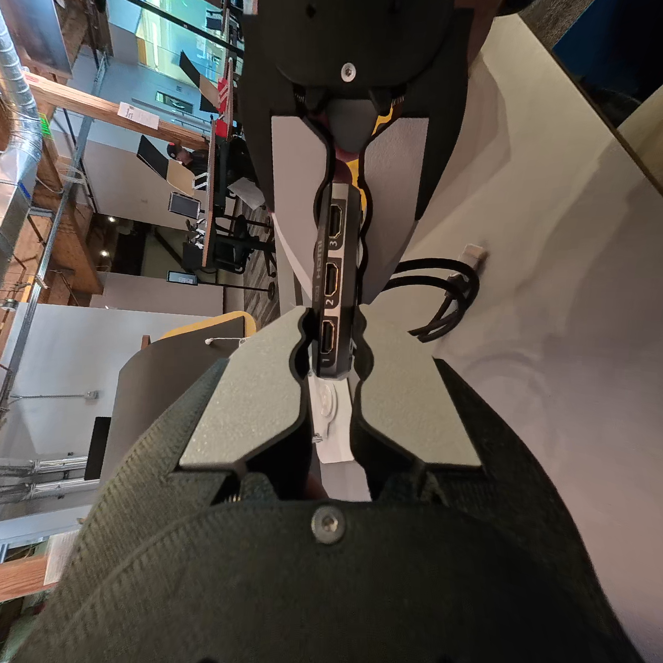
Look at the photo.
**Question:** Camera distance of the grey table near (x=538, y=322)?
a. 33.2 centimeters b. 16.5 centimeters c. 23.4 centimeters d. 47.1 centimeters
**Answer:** c

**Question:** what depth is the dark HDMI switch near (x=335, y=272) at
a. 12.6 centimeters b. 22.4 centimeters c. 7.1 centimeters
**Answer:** a

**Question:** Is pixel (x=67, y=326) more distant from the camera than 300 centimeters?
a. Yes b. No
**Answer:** a

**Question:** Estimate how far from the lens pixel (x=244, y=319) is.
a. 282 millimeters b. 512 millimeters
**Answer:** b

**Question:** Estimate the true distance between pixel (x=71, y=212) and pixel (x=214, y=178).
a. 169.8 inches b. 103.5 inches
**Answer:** a

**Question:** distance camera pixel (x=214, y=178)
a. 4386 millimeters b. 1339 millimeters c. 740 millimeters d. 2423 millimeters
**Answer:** d

